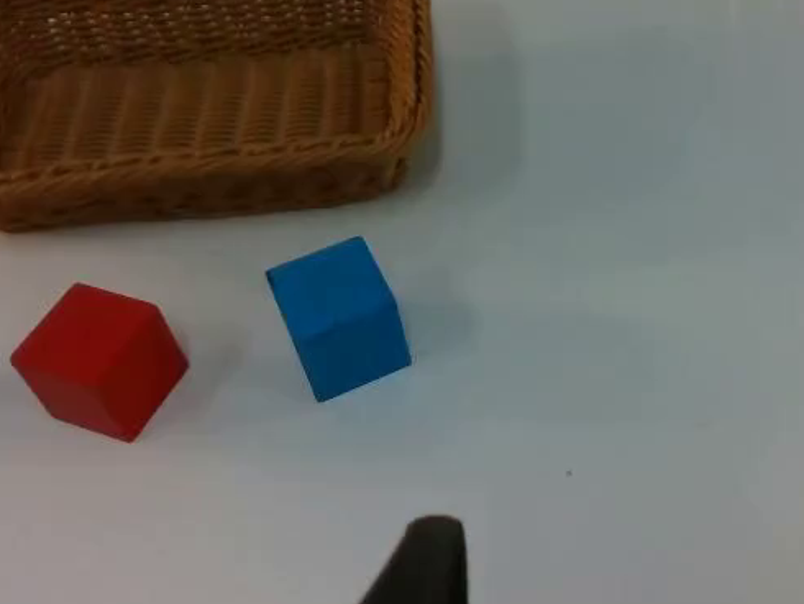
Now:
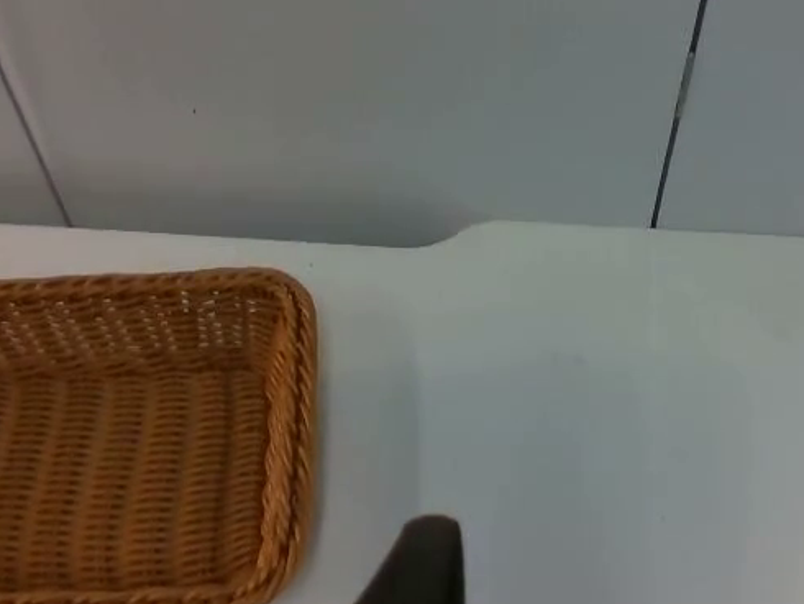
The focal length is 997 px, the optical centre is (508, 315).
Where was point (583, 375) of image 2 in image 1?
[670, 37]
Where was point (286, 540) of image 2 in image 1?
[414, 105]
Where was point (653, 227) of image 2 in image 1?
out of view
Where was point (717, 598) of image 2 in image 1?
out of view
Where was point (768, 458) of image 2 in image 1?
out of view
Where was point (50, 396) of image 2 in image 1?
[203, 72]
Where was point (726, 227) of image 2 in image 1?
out of view
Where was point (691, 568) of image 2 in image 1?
[779, 155]
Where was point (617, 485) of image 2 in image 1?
[707, 106]
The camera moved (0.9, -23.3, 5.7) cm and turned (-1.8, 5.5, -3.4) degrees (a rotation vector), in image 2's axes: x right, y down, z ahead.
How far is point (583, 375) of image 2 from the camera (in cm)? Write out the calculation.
In image 1: (670, 37)
Lens distortion: small
With the camera's turn undone = (670, 37) rotated by (1.8, -5.5, 3.4) degrees = (591, 14)
Disparity in y = 14 - 375 = -361 px
Pixels from centre = 14 - 315 = -301 px
Depth = (focal length * move down - pixels from centre * move ahead) / disparity = (997 * (-23.3) - (-301) * 5.7) / (-361) = (-23230.1 - (-1715.7)) / (-361) = -21514.4 / (-361) = 59.6 cm
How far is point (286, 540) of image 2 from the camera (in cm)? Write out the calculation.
In image 1: (414, 105)
Lens distortion: small
With the camera's turn undone = (414, 105) rotated by (1.8, -5.5, 3.4) degrees = (329, 61)
Disparity in y = 61 - 540 = -479 px
Pixels from centre = 61 - 315 = -254 px
Depth = (focal length * move down - pixels from centre * move ahead) / disparity = (997 * (-23.3) - (-254) * 5.7) / (-479) = (-23230.1 - (-1447.8)) / (-479) = -21782.3 / (-479) = 45.5 cm
